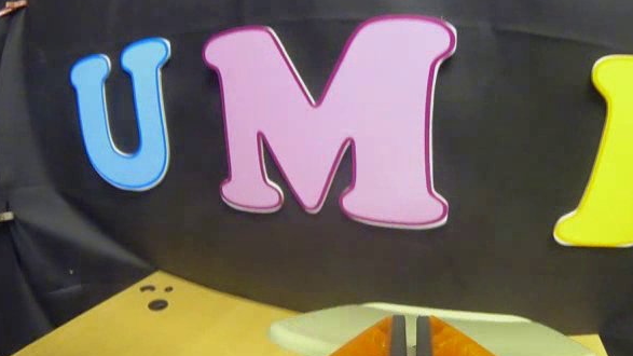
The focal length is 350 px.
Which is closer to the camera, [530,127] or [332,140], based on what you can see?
[530,127]

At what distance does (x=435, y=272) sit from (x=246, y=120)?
14.46 inches

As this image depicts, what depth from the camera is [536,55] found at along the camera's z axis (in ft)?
0.999

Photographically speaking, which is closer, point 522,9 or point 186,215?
point 522,9

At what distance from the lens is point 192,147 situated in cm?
53.9

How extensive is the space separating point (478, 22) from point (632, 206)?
0.337 metres

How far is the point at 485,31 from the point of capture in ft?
1.049

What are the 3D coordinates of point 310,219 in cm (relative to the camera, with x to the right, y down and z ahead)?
(-1.1, 6.8, 50.8)

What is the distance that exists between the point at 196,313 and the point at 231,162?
44.0cm

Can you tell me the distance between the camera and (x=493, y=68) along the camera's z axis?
33.1 centimetres

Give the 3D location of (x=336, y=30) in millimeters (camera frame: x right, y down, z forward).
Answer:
(15, -200, 386)

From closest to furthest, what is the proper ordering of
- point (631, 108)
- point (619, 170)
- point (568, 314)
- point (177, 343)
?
point (631, 108) → point (619, 170) → point (568, 314) → point (177, 343)

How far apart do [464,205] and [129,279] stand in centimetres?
90.1

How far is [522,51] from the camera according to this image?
31.0cm

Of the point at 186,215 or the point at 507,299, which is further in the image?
the point at 186,215

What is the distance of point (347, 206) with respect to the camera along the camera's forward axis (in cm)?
46.8

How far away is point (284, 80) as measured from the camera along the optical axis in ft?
1.422

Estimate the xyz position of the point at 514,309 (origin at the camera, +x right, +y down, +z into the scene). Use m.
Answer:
(0.305, 0.247, 0.455)

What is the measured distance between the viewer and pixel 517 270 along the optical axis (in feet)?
1.373

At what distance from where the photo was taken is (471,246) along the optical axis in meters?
0.429

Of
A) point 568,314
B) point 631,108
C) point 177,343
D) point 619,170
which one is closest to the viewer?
point 631,108

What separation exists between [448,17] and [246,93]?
282mm

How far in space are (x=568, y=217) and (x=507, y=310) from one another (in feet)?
0.719
